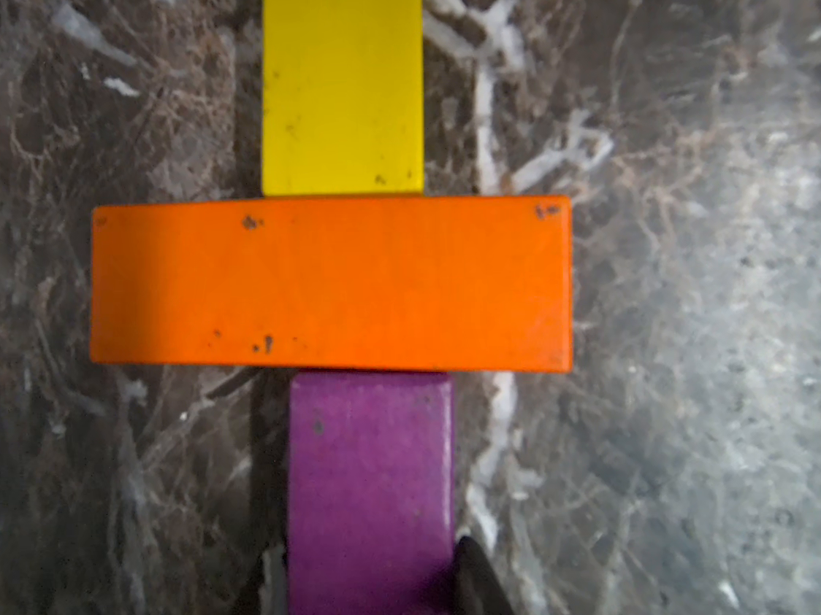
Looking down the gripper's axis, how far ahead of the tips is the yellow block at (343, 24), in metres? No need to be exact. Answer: 0.04 m
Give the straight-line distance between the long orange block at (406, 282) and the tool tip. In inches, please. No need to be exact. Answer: 2 in
